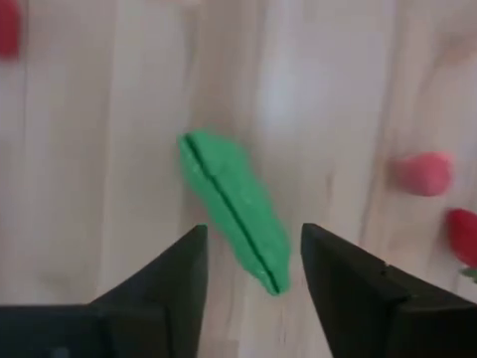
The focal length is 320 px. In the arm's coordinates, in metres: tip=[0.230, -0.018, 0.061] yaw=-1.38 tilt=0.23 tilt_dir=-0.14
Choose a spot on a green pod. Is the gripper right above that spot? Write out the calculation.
Green pod: at (237, 211)
Where the gripper would land: (237, 201)
Gap right in the image ≈ 0.000 m
Gap up in the image ≈ -0.005 m
Image right, in the arm's axes = (cos(yaw), sin(yaw)) = (cos(-1.38), sin(-1.38)) = (0.190, -0.982)
Image up, in the arm's axes = (-sin(yaw), cos(yaw)) = (0.982, 0.190)
Move = gap right · image right + gap up · image up = 0.000 · (0.190, -0.982) + (-0.005) · (0.982, 0.190) = (-0.005, -0.001) m
Target = tip + move = (0.230, -0.018) + (-0.005, -0.001) = (0.225, -0.019) m
Length of the move = √((-0.005)² + (-0.001)²) = 0.005 m
Lined up (within 0.02 m)? 0.005 < 0.02, so yes
